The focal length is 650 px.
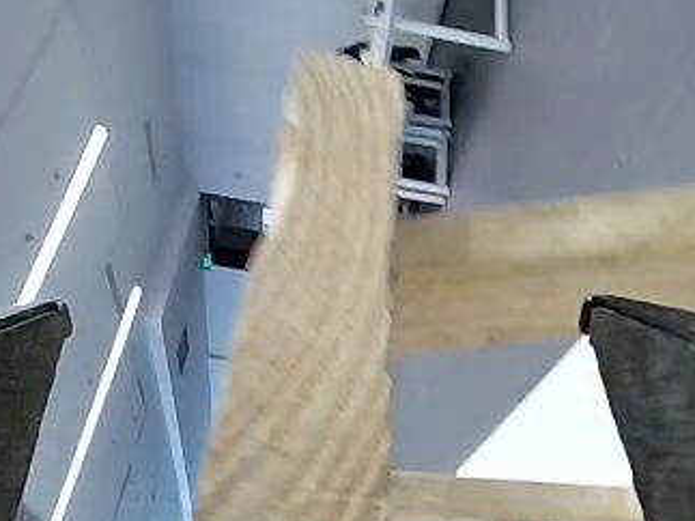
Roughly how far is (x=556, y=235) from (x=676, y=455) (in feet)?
0.15

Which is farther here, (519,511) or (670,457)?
(519,511)

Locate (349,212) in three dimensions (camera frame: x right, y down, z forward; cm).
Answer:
(0.0, -0.7, 9.4)

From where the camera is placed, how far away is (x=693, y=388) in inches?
2.87

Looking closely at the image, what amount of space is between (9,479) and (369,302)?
0.171 feet

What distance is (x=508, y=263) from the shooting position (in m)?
0.11

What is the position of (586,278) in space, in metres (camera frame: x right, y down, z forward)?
(0.041, 0.003, 0.115)

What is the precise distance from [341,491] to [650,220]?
0.251 ft

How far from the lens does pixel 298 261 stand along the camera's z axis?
88mm

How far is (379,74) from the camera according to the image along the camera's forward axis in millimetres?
106

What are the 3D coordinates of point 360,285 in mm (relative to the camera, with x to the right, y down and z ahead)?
(2, 3, 87)

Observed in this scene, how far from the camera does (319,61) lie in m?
0.11

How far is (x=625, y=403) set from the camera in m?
0.09

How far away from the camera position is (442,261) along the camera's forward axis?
0.364ft

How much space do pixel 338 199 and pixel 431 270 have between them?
0.02m

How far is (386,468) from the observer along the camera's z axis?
7.4 cm

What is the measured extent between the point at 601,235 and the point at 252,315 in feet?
0.21

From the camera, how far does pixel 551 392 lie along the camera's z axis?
561 millimetres
